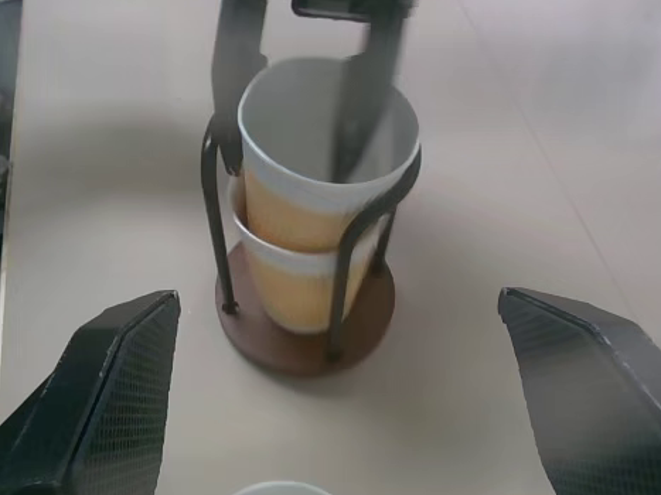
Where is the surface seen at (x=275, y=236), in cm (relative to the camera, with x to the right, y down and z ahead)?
(-2.4, -0.4, 23.7)

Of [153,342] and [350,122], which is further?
[350,122]

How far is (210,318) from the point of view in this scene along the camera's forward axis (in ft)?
1.035

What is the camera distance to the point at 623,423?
0.070m

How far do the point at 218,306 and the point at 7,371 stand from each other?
0.116m

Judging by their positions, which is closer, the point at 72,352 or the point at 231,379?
the point at 72,352

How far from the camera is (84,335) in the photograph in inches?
2.95

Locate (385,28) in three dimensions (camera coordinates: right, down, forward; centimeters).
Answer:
(1.9, -7.6, 19.7)

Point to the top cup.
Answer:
[329,156]

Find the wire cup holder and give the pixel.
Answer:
(289,357)

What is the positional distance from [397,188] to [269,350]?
13.7 cm

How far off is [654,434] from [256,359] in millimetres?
256

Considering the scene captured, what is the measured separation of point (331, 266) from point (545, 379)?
0.533 feet

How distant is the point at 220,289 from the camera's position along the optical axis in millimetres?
320

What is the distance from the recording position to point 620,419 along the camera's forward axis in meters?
0.070

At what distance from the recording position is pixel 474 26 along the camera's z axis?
51.6 cm

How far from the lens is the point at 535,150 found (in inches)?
17.57

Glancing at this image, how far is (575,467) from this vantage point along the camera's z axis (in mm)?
80

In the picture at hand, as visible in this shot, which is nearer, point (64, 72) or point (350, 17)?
point (350, 17)
